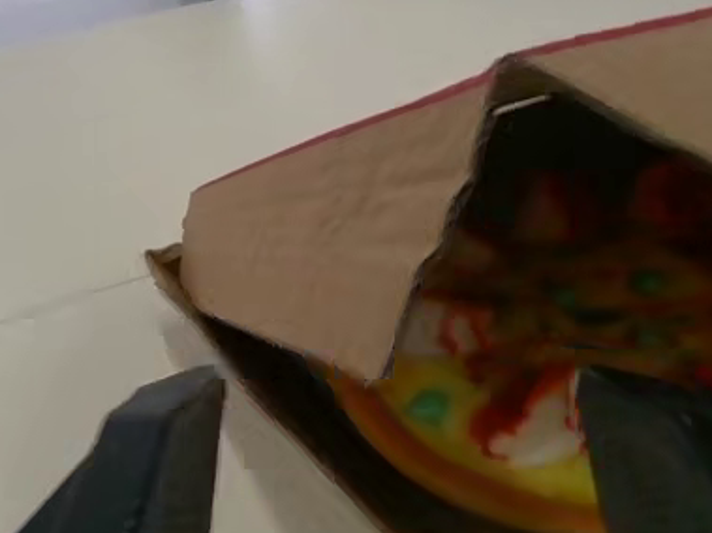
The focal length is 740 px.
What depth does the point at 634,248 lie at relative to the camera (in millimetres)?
235

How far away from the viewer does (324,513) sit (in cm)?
18.3

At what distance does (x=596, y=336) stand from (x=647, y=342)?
0.52 inches

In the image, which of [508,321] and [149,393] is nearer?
[149,393]

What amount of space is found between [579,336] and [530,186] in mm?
63

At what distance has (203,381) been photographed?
0.091m

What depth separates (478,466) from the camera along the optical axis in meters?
0.169

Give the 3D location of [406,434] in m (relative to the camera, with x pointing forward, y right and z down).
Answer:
(0.178, 0.012, 0.041)

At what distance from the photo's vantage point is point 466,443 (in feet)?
0.574

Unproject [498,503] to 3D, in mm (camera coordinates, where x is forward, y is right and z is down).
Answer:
(160, 32, 53)

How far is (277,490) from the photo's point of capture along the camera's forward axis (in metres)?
0.190

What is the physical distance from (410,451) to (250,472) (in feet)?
0.159

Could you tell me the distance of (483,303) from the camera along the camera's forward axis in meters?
0.216

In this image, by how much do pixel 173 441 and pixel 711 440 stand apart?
53mm

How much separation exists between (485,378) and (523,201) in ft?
0.252

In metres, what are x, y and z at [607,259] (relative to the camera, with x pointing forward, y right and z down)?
(0.233, 0.078, -0.002)

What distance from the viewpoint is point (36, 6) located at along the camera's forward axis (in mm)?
743

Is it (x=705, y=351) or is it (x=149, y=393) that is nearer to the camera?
(x=149, y=393)

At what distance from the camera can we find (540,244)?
239 mm
